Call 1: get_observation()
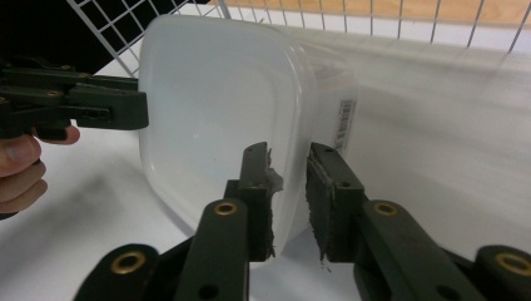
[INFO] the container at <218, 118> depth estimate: 5.4 inches
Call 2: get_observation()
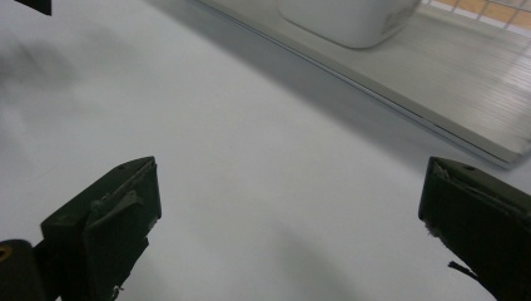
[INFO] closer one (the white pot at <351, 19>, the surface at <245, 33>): the white pot at <351, 19>
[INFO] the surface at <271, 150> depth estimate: 8.0 inches
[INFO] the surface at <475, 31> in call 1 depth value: 8.3 inches
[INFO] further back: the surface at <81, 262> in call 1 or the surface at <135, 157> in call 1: the surface at <135, 157> in call 1
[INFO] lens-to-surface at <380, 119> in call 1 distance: 7.4 inches
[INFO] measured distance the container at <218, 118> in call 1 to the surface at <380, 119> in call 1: 4.5 inches
